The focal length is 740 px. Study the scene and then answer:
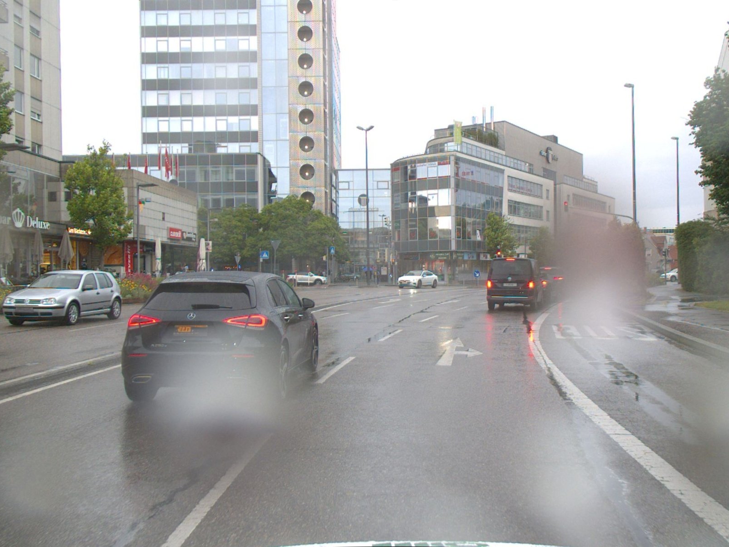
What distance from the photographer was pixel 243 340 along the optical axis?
7511mm

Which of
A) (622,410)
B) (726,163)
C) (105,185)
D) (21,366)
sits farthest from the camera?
(105,185)

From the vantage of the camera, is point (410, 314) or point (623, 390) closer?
point (623, 390)

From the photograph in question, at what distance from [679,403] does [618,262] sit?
26.8 m

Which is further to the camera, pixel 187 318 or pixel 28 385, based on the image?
pixel 28 385

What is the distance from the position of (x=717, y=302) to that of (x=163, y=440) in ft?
74.2

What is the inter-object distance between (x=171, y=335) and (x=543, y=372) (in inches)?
211

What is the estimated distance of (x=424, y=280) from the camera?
60.5 m

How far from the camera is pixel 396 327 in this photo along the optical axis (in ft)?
58.7

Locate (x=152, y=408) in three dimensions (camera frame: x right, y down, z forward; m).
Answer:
(-2.15, 1.31, 7.58)

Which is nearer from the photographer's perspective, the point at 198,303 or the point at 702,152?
the point at 198,303

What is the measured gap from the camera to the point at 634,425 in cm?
689

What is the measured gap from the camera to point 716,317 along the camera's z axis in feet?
63.9

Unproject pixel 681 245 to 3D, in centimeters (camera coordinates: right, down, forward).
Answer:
(1899, -161, 4336)

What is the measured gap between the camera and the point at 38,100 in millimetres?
55107

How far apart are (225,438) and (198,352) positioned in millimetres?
868

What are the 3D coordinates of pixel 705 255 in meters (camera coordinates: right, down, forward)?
(18.12, -0.92, 38.47)

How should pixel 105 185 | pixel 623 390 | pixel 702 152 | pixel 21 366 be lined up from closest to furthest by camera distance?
pixel 623 390 → pixel 21 366 → pixel 702 152 → pixel 105 185

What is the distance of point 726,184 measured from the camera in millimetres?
32235

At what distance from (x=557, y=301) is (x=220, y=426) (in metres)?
24.9

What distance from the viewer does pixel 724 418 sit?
23.6ft

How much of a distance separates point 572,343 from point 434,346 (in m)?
2.92

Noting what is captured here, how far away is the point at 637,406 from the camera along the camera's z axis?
7861 millimetres
